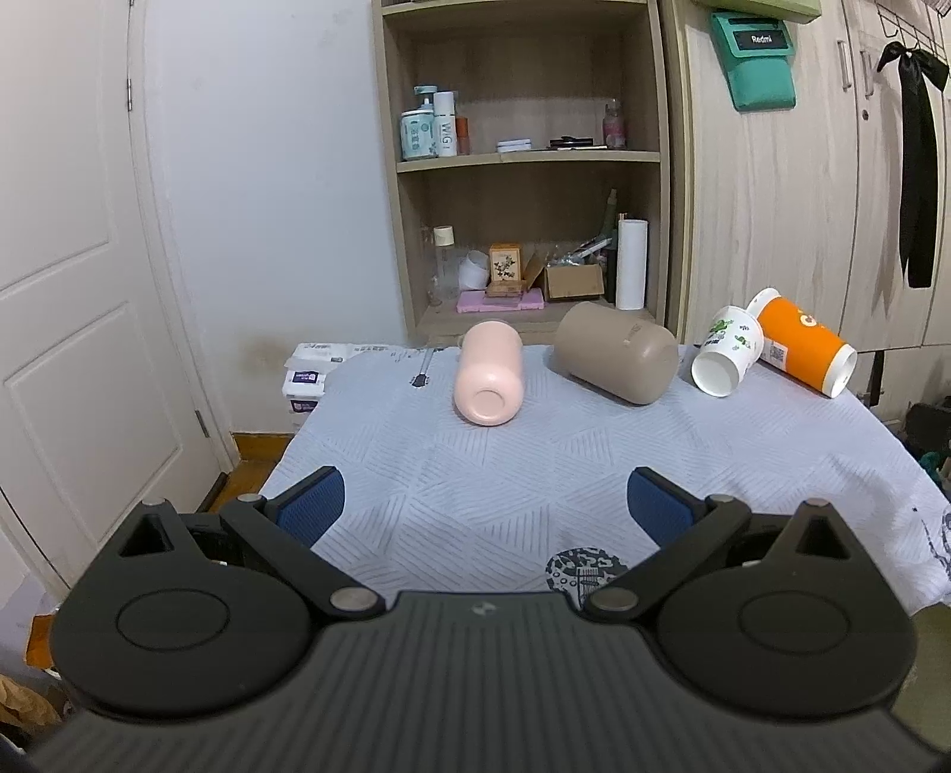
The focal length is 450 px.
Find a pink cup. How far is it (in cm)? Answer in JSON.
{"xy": [488, 374], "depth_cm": 36.4}
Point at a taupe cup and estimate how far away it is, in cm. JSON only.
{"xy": [619, 351], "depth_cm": 37.5}
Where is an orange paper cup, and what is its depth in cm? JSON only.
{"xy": [803, 349], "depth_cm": 38.2}
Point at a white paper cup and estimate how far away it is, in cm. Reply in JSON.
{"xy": [726, 351], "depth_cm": 37.4}
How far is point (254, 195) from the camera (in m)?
1.065
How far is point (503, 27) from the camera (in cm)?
71.1
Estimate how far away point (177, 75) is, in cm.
86.9
